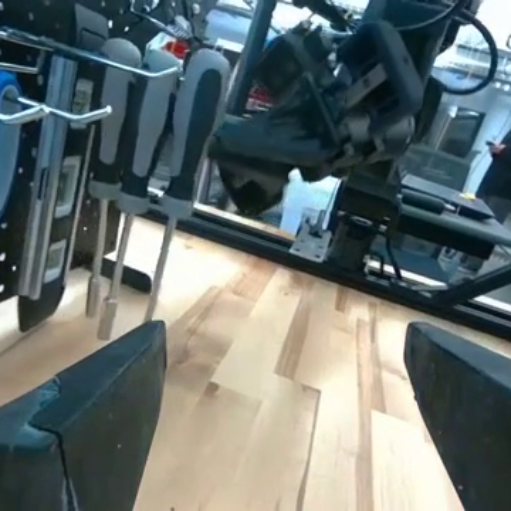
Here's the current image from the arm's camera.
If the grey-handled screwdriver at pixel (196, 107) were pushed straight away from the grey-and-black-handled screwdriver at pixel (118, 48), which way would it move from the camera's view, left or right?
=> Right
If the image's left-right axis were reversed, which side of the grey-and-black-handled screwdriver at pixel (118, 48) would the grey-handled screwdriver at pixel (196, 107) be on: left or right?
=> Left
